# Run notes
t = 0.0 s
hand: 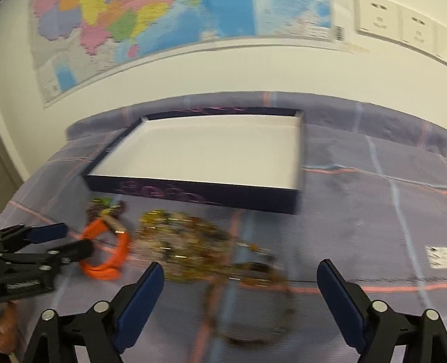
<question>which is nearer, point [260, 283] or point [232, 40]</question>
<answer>I'd say point [260, 283].</answer>
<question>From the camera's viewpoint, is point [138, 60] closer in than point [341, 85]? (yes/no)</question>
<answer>no</answer>
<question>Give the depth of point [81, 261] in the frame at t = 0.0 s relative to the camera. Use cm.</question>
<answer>The depth is 16.3 cm.</answer>
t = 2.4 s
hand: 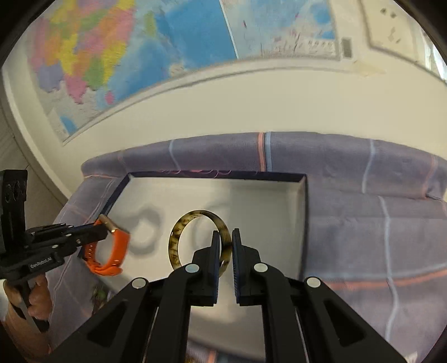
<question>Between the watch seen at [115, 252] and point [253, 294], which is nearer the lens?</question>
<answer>Should be point [253, 294].</answer>
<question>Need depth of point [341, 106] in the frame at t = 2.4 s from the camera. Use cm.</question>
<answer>Looks like 16.9 cm.</answer>
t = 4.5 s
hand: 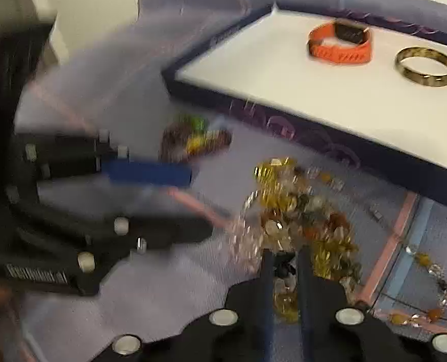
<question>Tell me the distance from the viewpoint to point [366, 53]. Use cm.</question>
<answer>Estimated at 25.3 cm.</answer>
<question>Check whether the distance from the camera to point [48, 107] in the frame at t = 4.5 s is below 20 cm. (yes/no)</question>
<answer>no</answer>
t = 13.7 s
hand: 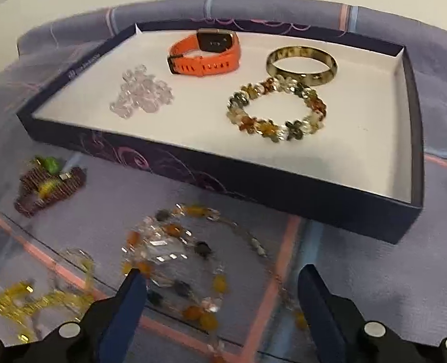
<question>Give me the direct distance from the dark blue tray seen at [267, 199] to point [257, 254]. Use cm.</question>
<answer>Close to 2.8 cm.</answer>
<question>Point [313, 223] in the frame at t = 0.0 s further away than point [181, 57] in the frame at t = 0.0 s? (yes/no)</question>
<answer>no</answer>
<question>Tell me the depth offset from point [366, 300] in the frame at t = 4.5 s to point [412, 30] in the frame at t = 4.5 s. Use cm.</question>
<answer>11.0 cm more distance.</answer>
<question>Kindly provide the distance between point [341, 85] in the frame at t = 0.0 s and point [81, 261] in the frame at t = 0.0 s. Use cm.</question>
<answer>They're about 46.8 cm apart.</answer>
